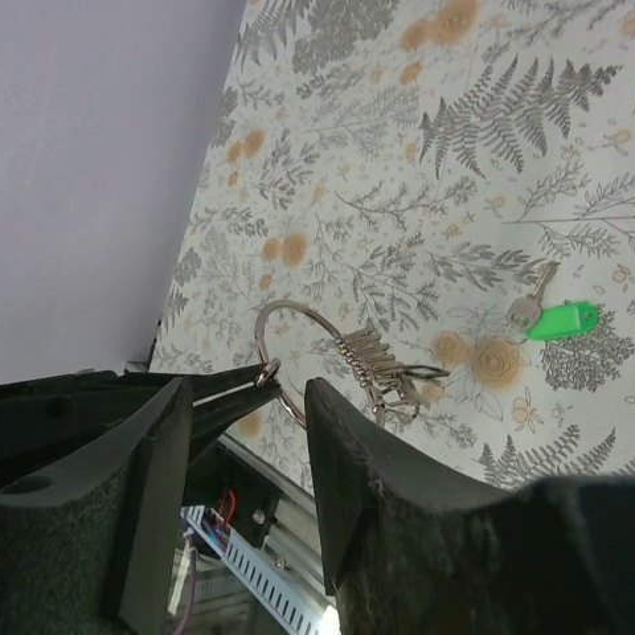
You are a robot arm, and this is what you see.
The left-right offset of the silver key with respect to the end effector is 20 cm to the right.
To be level with the silver key, the gripper must still advance 17 cm.
The fingertips would draw level with the green tag after a forward move of 15 cm.
Aligning the TCP with the green tag requires a shift to the right.
